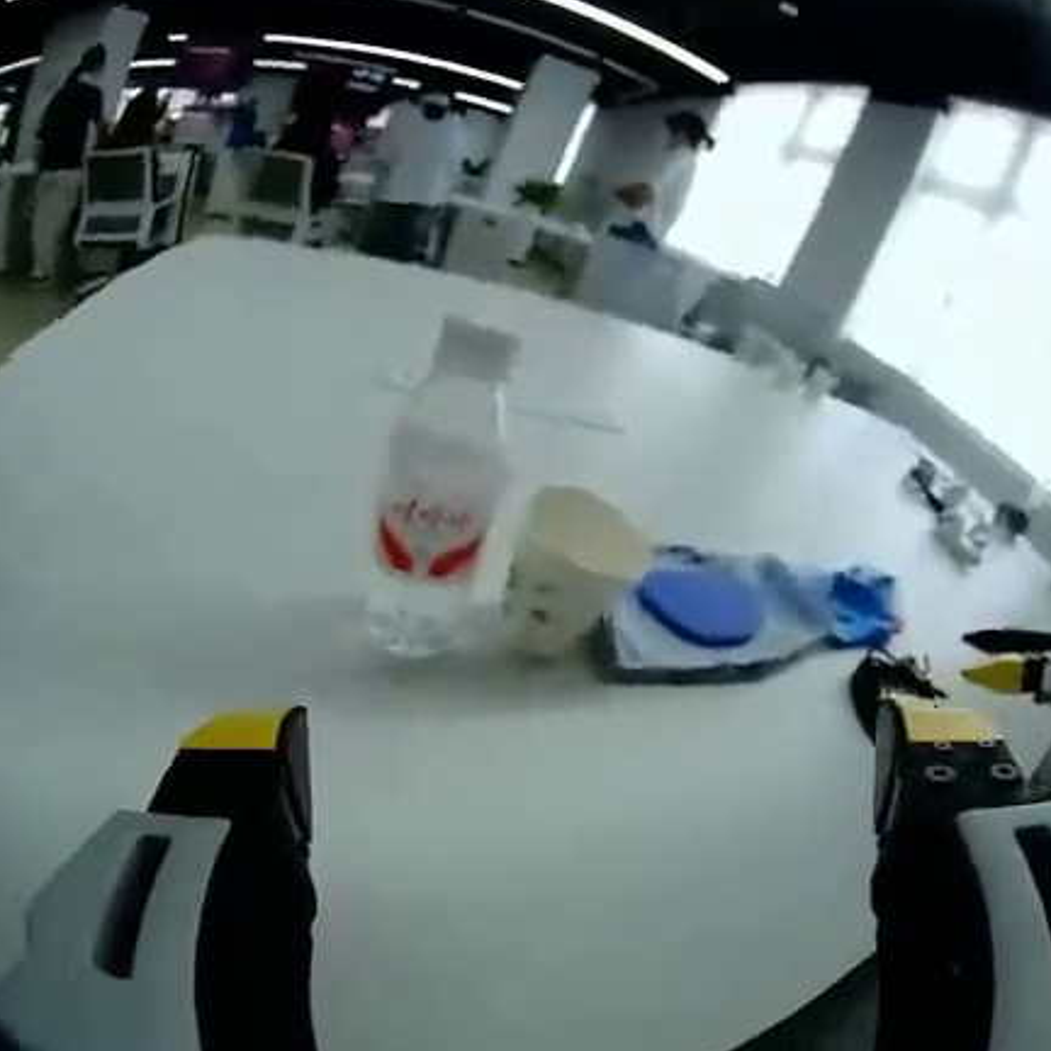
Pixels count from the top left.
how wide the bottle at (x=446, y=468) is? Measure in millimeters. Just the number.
49
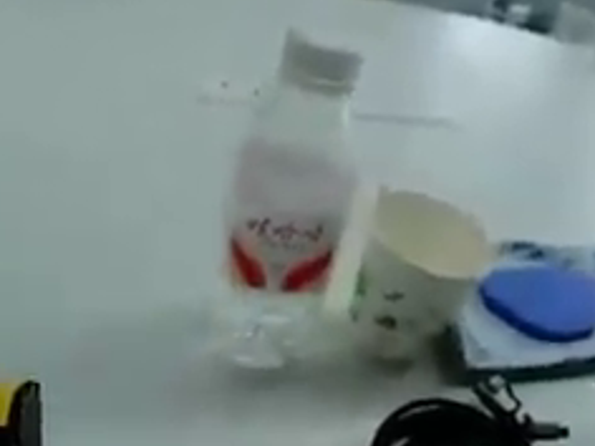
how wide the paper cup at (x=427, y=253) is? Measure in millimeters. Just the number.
56
